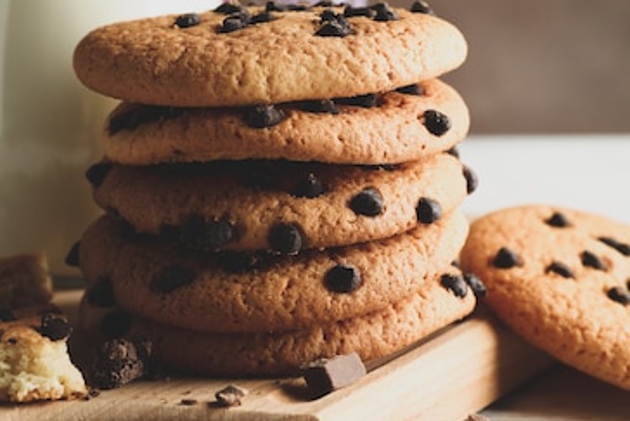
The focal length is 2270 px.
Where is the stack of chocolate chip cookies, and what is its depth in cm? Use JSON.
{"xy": [276, 186], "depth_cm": 48.1}
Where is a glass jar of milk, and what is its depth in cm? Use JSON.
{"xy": [38, 11], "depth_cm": 56.2}
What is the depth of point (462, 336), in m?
0.497
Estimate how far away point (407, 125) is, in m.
0.481
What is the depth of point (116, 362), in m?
0.475
